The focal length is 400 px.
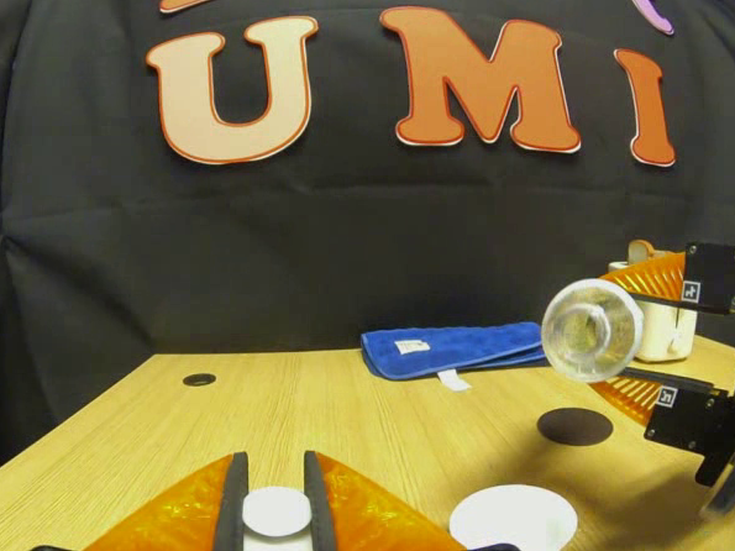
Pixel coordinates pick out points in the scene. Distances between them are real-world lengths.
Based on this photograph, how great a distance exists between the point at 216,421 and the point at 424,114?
2.131 feet

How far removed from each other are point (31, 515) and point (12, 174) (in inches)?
26.71

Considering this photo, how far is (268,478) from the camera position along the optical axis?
0.331 metres

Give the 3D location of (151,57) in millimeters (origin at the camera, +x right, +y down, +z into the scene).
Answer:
(-381, -494, 571)

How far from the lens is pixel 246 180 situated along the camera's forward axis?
2.127 ft

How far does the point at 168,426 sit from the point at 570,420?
1.663 feet

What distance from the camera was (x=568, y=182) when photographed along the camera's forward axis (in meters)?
0.668

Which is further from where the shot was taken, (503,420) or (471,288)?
(471,288)

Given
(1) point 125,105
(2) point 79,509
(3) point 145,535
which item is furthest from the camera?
(1) point 125,105

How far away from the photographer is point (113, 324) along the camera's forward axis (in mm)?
643

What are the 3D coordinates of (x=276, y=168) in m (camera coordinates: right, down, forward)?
(-0.152, -0.213, 0.652)

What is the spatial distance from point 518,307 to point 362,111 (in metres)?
0.496

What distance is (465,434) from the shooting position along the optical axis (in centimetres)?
42.3

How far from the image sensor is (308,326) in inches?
28.64

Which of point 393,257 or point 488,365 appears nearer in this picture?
point 488,365

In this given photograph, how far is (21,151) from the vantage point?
49.5cm

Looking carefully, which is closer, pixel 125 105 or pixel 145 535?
pixel 145 535

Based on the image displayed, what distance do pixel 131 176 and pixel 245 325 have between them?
387 millimetres

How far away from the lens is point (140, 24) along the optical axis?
552mm

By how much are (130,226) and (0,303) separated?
0.305 meters

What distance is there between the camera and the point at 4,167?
483 millimetres

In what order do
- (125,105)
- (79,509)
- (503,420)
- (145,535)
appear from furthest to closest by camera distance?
(125,105), (503,420), (79,509), (145,535)

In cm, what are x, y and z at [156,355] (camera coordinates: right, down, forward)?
(-41.6, 18.3, 69.2)
